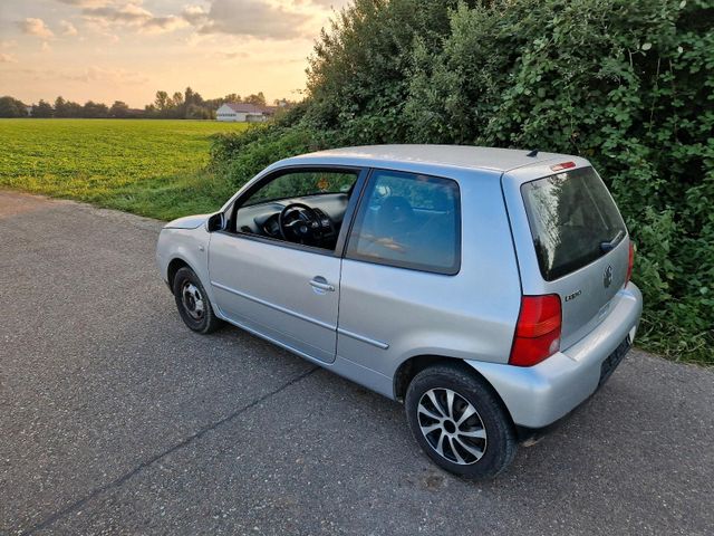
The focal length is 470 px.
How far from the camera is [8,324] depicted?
4.44 metres

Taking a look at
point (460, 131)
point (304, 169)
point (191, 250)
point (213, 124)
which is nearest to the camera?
point (304, 169)

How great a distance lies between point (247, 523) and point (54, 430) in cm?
154

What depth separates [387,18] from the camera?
8.48 metres

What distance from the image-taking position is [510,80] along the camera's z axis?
5.45 metres

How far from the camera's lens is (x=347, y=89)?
28.5 ft

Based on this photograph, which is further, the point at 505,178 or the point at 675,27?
the point at 675,27

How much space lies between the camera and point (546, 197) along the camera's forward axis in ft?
7.78

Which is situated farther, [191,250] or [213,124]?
[213,124]

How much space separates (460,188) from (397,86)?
20.4 feet

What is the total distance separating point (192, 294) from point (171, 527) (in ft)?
7.16

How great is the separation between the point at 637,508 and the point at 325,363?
1.84 m

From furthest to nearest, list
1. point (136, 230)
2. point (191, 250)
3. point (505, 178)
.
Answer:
point (136, 230) → point (191, 250) → point (505, 178)

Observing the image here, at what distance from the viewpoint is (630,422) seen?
291cm

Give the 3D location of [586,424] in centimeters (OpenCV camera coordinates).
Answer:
(141, 96, 290)

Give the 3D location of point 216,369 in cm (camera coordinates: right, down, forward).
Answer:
(-107, 77, 361)

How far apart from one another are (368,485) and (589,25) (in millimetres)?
4575

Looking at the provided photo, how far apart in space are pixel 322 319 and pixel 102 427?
1.54 meters

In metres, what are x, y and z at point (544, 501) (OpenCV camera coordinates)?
(0.93, 1.16, 2.34)

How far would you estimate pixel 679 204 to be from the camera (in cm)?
447

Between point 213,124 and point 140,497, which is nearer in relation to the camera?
point 140,497

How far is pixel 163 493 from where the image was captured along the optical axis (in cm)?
244

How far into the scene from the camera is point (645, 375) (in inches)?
134
